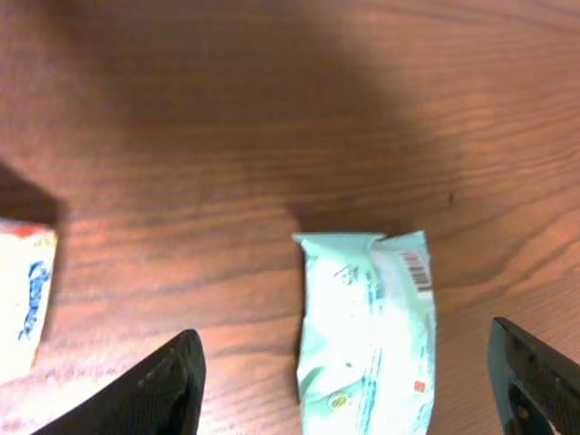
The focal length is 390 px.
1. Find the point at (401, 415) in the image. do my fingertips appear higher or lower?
higher
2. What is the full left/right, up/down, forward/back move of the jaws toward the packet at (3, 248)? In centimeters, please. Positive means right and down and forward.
(-11.5, -0.5, +4.4)
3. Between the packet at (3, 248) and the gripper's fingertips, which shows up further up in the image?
the packet at (3, 248)
